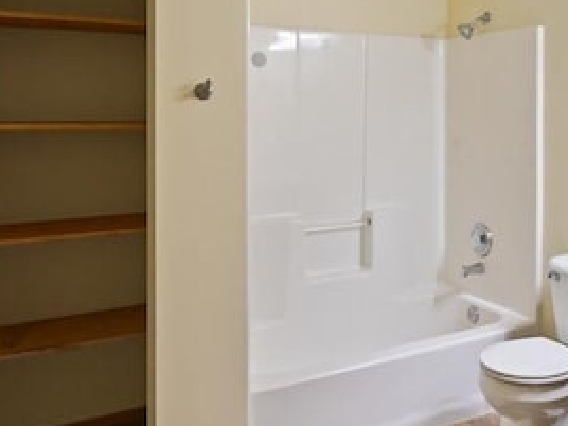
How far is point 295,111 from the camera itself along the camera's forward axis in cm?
344

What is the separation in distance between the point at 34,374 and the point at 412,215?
1.96 metres

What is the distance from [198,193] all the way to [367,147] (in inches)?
56.3

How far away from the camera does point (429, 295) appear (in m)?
3.80

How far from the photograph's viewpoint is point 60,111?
310 cm

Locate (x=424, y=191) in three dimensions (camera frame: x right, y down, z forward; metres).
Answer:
(0.82, -0.12, 3.79)

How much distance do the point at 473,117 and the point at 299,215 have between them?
1.07 meters

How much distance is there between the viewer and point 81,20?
2.46 metres

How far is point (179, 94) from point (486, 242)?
74.3 inches

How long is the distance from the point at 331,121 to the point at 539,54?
1.12 meters

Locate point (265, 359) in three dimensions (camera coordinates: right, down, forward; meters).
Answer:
(-0.06, 0.71, 3.46)

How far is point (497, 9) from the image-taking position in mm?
3352

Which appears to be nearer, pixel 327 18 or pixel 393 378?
pixel 393 378

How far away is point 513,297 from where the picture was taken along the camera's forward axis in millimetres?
3295

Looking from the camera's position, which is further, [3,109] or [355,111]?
[355,111]

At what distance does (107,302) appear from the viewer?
3249 mm

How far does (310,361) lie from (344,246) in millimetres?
605

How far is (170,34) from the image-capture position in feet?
7.67

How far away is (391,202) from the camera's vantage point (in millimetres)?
3712

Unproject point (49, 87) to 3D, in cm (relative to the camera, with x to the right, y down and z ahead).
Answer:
(-96, -54, 308)
